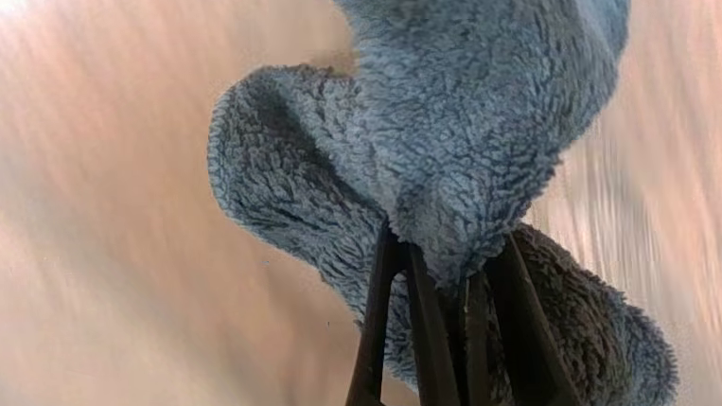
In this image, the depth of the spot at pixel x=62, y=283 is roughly 33.4 cm.
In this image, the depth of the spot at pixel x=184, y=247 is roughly 31.9 cm.
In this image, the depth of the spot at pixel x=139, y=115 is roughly 28.3 cm.
